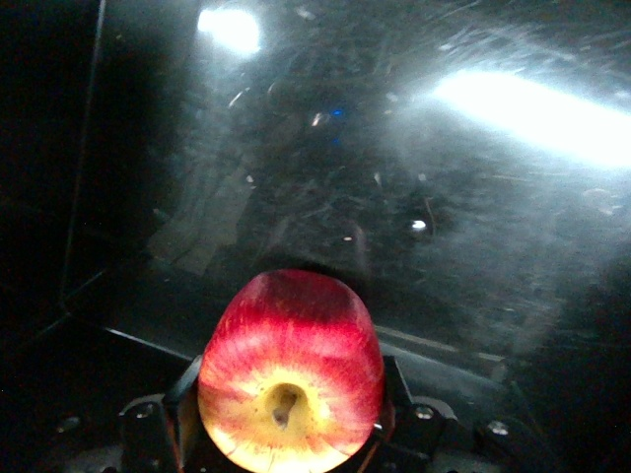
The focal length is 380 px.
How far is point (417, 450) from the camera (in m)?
0.09
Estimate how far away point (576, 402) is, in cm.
18.8
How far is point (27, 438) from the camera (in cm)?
14.7
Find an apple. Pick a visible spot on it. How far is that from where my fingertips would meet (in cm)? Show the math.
Where the fingertips would meet: pixel (294, 385), depth ≈ 16.4 cm
Apple: pixel (290, 381), depth ≈ 12.3 cm
Ahead = object depth - fingertip depth = 12.3 - 16.4 = -4.1 cm
Right of the fingertips ≈ 0.1 cm
Down from the fingertips ≈ -1.6 cm
Distance = √(ahead² + right² + down²) = √((-4.1)² + 0.1² + (-1.6)²) = 4.4 cm
